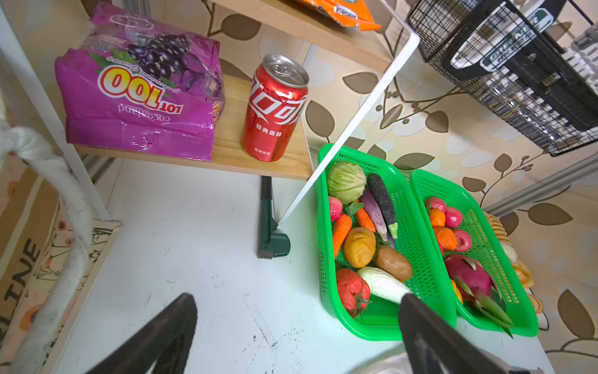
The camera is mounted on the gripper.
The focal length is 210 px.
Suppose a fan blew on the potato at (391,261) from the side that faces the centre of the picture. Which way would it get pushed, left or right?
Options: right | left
right
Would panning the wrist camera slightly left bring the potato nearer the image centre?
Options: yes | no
no
